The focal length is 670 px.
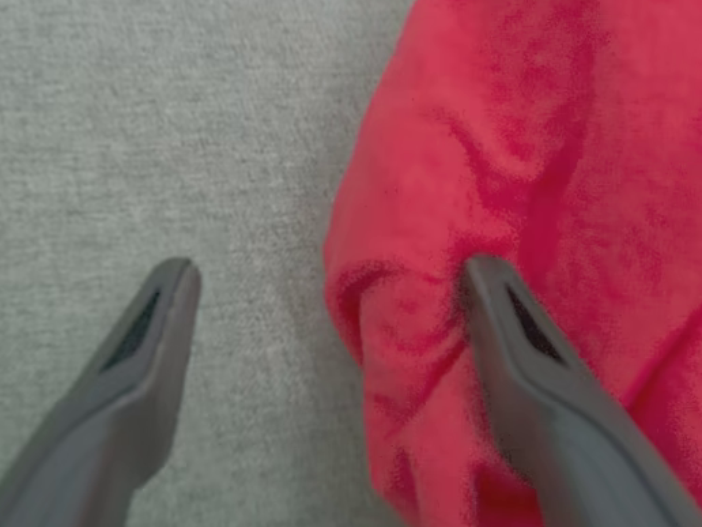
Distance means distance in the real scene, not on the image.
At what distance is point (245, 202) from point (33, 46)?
0.06m

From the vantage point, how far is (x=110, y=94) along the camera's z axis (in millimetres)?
136

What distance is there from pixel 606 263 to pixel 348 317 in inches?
1.59

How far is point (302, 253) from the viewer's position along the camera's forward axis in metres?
0.13

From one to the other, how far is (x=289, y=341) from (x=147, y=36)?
7.9 centimetres

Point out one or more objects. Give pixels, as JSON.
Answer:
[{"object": "garment", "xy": [642, 113]}]

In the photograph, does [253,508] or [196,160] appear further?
[196,160]

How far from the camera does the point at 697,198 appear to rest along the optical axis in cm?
10.3

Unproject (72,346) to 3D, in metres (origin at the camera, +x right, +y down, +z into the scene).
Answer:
(-0.045, 0.013, 0.110)

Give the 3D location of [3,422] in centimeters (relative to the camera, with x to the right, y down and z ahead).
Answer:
(-5.2, 2.4, 10.2)

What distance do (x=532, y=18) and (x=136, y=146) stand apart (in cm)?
7.8

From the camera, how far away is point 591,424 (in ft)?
0.25

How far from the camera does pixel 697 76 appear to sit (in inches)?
4.01

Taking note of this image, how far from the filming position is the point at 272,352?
11.9 cm

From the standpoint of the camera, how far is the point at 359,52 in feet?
0.54

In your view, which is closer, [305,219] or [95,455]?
[95,455]

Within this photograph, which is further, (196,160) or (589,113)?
(196,160)

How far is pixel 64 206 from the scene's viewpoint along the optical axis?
120 millimetres
